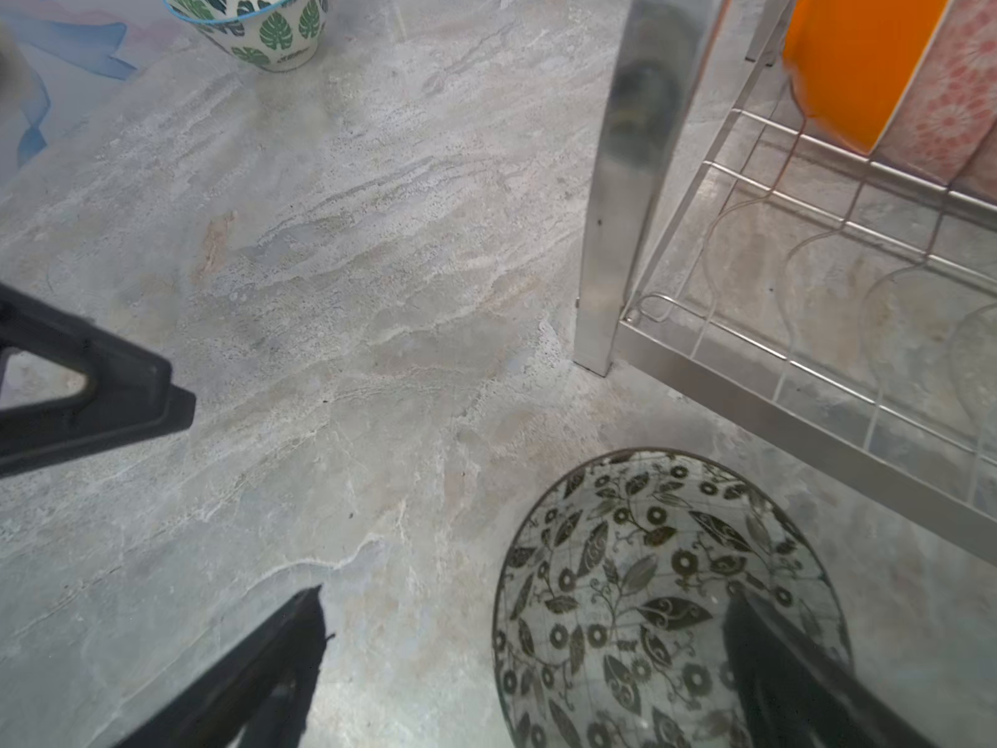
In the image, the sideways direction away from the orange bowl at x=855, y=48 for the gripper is left.
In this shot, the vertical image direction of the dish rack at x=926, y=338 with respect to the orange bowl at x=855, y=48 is down.
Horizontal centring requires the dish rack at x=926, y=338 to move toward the left.
